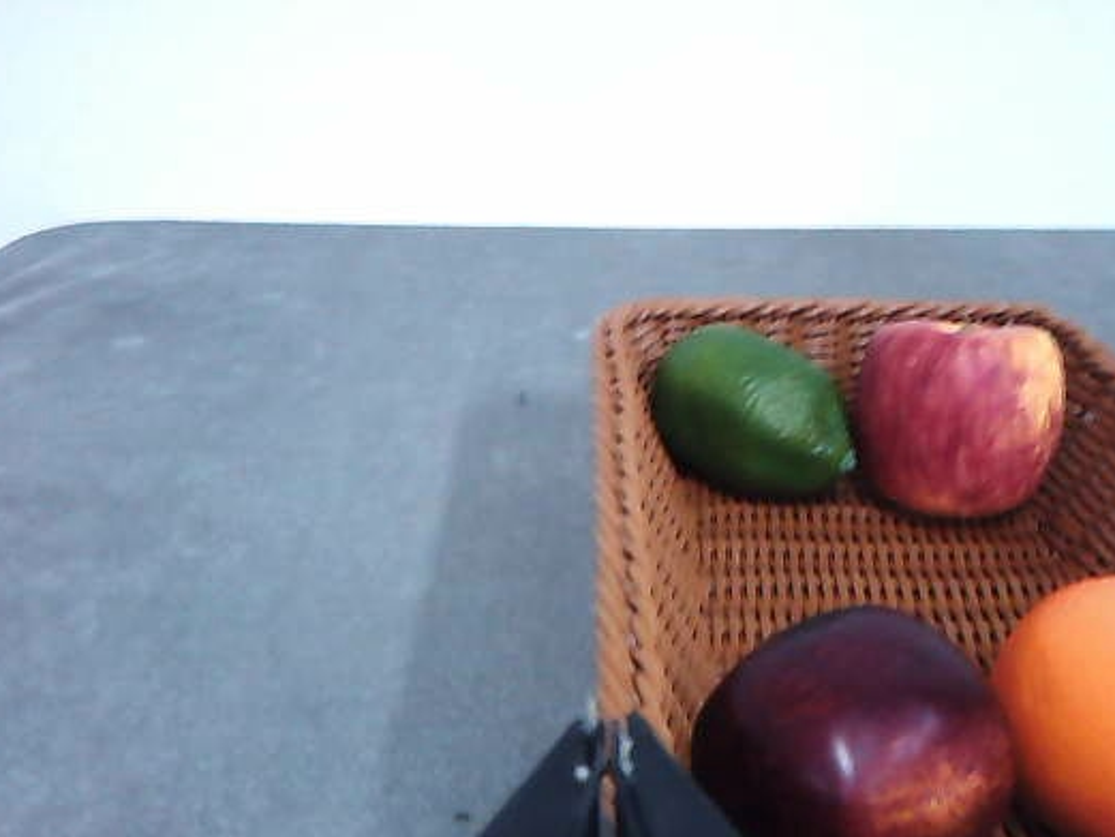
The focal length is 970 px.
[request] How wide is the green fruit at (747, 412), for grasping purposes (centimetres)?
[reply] 5.6 centimetres
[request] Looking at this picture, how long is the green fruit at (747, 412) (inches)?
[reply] 3.2 inches
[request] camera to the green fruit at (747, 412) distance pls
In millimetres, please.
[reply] 345 millimetres
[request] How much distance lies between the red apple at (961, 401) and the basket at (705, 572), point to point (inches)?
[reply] 4.0 inches
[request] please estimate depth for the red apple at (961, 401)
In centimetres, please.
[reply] 32.2 centimetres
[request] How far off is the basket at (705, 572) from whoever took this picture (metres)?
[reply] 0.332 metres
